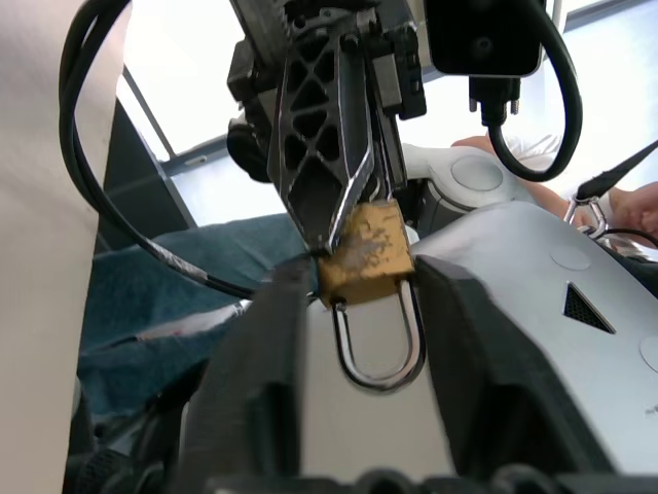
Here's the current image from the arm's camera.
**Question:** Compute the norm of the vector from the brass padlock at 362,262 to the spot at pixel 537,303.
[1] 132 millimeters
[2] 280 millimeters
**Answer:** [1]

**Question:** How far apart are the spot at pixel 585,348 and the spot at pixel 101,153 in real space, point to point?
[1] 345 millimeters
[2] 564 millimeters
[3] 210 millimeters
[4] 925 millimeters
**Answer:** [1]

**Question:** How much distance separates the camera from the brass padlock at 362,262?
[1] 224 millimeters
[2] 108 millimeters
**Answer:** [2]

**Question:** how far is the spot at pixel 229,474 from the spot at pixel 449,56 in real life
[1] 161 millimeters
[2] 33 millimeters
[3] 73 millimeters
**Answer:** [1]

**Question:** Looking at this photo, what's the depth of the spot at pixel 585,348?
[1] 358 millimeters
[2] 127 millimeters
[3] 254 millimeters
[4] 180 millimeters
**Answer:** [4]

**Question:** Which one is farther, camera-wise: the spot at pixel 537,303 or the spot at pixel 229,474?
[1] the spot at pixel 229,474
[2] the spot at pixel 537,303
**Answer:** [2]

